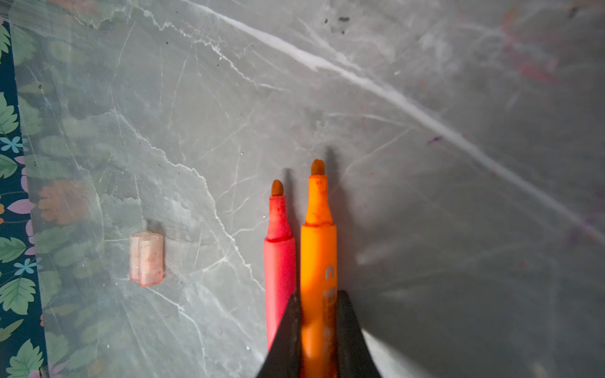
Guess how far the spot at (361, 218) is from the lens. 9.0 cm
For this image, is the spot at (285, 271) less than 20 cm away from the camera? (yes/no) yes
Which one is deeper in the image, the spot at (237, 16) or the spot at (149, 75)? the spot at (149, 75)
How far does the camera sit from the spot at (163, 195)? 16.9 cm
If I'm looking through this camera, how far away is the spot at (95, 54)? 21.4 cm
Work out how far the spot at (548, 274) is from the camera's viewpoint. 6.4 cm
